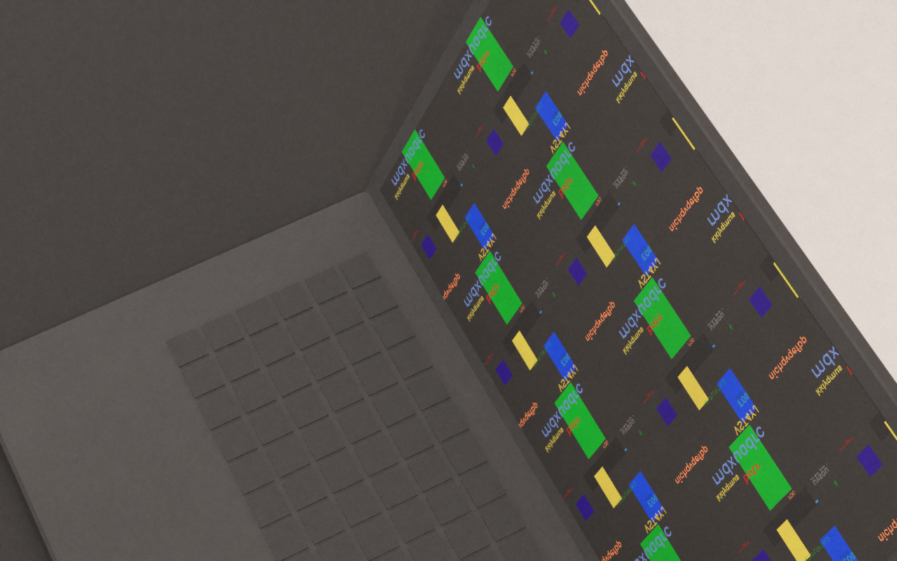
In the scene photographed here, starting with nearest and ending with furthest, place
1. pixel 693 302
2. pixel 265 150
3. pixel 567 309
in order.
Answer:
pixel 693 302, pixel 567 309, pixel 265 150

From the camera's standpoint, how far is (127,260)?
3.111ft

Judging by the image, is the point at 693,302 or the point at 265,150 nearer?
the point at 693,302

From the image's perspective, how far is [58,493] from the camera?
873mm

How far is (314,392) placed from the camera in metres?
0.898

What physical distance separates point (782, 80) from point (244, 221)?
0.924m

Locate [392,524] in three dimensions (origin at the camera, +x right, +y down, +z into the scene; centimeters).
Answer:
(-2.7, 11.5, 86.7)

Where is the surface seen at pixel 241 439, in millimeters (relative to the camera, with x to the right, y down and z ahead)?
(-100, 76, 886)

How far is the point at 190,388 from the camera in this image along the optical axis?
2.949 feet

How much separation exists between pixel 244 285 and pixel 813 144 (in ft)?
3.037

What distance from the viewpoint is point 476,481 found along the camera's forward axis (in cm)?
87.6

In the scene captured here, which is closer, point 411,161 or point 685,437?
point 685,437

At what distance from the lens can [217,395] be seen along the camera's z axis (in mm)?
897

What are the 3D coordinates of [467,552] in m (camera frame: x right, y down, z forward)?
(0.009, 0.127, 0.859)

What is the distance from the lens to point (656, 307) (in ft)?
2.606

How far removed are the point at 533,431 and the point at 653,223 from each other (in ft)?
0.450

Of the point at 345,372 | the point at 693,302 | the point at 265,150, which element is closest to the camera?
the point at 693,302

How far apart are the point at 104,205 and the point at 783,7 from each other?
3.316 ft

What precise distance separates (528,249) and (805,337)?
0.557ft

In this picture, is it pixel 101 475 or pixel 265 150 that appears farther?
pixel 265 150

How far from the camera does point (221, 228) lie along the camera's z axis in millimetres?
958

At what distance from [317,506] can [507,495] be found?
9.0cm

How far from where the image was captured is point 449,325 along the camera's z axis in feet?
3.005
